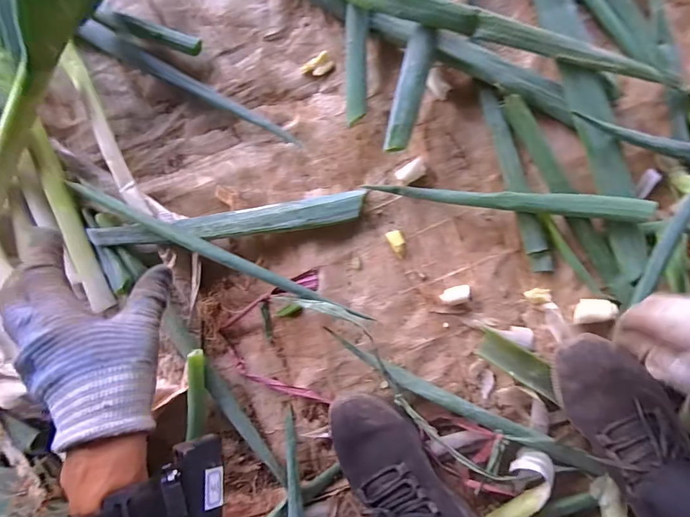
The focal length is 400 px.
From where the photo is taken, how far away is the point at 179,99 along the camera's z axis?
1.619ft

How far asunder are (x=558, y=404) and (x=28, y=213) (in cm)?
65.8

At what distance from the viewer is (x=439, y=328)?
44.6 cm

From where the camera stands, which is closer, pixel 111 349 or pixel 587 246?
pixel 111 349

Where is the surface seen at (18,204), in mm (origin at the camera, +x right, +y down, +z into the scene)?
(-382, -64, 513)

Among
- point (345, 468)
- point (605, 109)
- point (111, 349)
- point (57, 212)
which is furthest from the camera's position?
point (57, 212)

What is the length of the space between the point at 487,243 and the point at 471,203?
0.051 meters

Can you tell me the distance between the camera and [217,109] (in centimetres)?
48.2

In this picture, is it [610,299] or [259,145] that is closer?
[610,299]

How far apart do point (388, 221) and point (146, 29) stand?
0.349m

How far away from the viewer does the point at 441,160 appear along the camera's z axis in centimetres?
43.5

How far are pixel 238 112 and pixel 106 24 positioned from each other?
189mm

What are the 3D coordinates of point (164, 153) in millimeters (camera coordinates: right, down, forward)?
(-213, -127, 503)

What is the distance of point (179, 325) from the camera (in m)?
0.498

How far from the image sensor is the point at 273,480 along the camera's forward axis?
0.513 meters

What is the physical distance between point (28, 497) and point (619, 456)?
0.664 metres

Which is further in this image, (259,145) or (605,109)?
(259,145)

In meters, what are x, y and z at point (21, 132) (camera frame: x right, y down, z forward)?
(-0.362, -0.143, 0.490)

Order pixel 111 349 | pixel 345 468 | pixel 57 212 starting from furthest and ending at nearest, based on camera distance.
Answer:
pixel 57 212 > pixel 345 468 > pixel 111 349

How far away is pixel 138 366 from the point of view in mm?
261

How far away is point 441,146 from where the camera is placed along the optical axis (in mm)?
436

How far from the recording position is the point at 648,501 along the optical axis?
0.996 feet

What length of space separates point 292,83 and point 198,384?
1.202 feet
